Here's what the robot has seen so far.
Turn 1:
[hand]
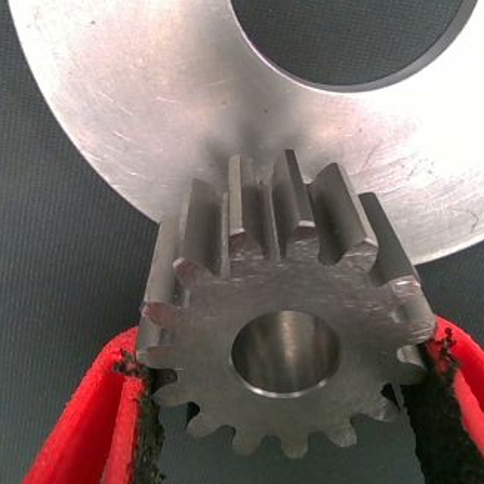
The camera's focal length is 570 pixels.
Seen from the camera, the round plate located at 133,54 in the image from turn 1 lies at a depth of 0.113 m.
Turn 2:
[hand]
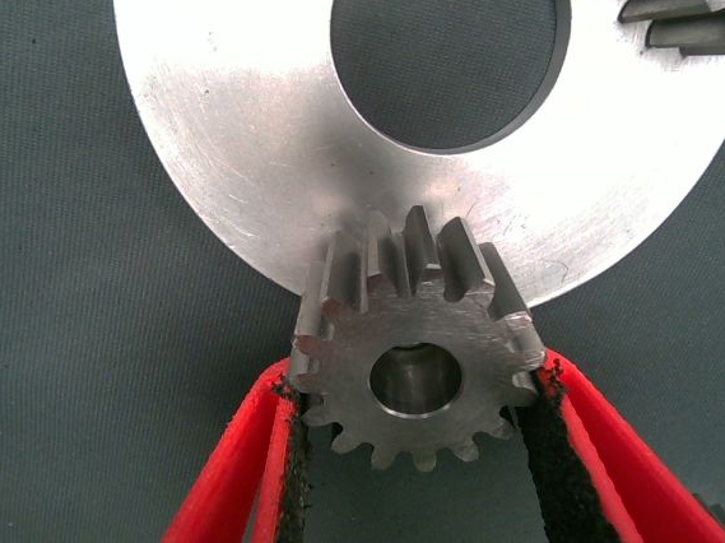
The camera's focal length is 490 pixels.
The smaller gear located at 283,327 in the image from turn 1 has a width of 0.040 m.
